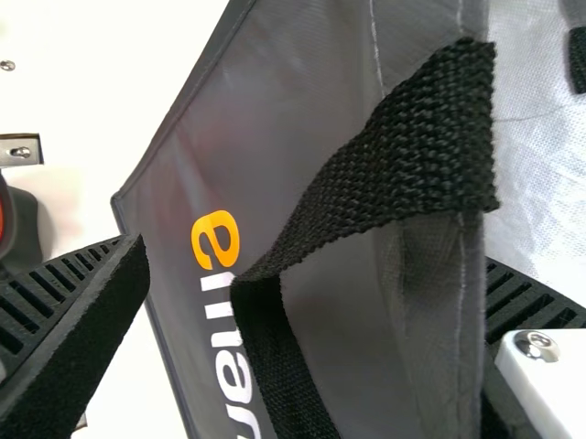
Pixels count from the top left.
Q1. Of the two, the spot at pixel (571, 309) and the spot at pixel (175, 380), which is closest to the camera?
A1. It looks like the spot at pixel (571, 309) is nearer.

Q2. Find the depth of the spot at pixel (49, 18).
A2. 42.6 cm from the camera.

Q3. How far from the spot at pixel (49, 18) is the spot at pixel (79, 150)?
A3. It comes to 17.0 cm.

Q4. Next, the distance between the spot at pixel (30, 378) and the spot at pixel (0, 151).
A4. My estimate is 42.9 cm.

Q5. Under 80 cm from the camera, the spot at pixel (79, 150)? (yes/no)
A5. yes

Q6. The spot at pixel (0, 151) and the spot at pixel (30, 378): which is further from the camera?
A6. The spot at pixel (0, 151) is the farther one.

